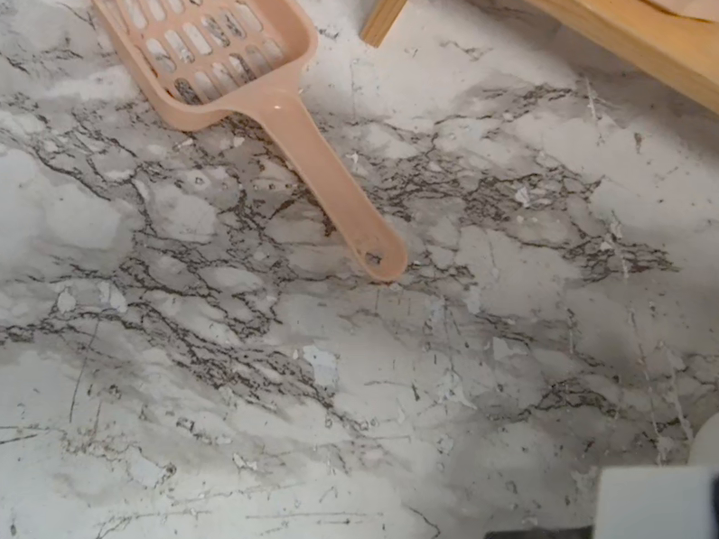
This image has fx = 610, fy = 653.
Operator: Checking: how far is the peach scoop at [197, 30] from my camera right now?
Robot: It's roughly 0.281 meters from the lens.
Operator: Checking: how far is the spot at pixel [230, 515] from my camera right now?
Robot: It's roughly 0.226 meters from the lens.
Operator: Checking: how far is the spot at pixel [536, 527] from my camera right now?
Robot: It's roughly 0.272 meters from the lens.
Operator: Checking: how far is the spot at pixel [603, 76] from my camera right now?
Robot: It's roughly 0.383 meters from the lens.
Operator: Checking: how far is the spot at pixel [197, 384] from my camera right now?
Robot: It's roughly 0.235 meters from the lens.
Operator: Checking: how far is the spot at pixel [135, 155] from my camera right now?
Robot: It's roughly 0.253 meters from the lens.
